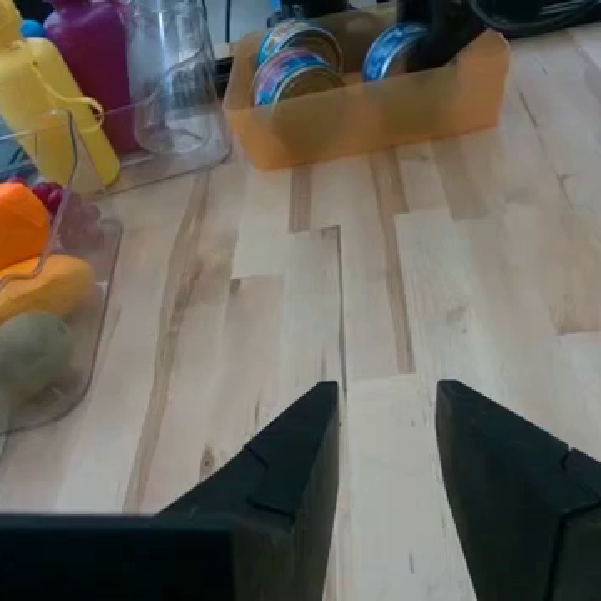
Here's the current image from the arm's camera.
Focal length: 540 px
Suppose someone pokes the fruit bin at (7, 383) so it slides left in the picture; does it go away from the centre or toward the centre of the frame? Format: JSON

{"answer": "away from the centre"}

After spinning the image half a turn, is the orange bin at (433, 102) on the left-hand side? Format: JSON

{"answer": "yes"}

